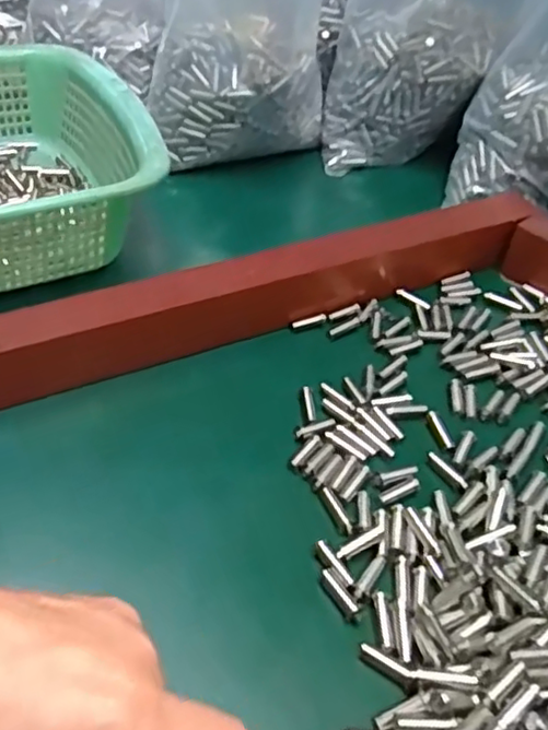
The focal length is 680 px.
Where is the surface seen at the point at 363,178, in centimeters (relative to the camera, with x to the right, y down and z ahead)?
(6.9, -14.8, 53.5)

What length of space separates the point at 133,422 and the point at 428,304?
7.42 inches

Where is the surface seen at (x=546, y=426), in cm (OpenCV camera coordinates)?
(12.8, 2.7, 35.4)

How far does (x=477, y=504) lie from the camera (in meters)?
0.315

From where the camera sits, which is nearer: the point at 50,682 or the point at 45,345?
the point at 50,682

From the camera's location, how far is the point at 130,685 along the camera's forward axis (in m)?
0.186

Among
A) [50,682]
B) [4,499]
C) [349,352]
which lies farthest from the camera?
[349,352]

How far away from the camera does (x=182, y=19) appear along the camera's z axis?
49.0 centimetres

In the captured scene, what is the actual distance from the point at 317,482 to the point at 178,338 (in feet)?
0.332

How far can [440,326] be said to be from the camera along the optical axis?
398mm

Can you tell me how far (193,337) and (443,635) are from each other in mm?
174

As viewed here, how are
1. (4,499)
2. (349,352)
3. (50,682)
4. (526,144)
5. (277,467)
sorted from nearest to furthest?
(50,682), (4,499), (277,467), (349,352), (526,144)

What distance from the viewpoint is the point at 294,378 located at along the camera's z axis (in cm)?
35.9

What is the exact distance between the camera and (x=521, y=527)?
307mm

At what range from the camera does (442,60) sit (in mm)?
470

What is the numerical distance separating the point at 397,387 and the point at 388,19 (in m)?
0.284

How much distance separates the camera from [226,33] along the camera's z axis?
1.595 ft

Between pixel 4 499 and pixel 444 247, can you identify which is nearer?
pixel 4 499

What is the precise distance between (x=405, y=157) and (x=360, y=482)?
312 millimetres

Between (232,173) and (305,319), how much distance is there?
0.598 ft

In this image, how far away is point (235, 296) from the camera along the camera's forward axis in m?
0.353

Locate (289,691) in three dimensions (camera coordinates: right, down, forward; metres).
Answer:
(0.004, 0.112, 0.259)

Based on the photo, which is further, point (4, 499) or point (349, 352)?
point (349, 352)
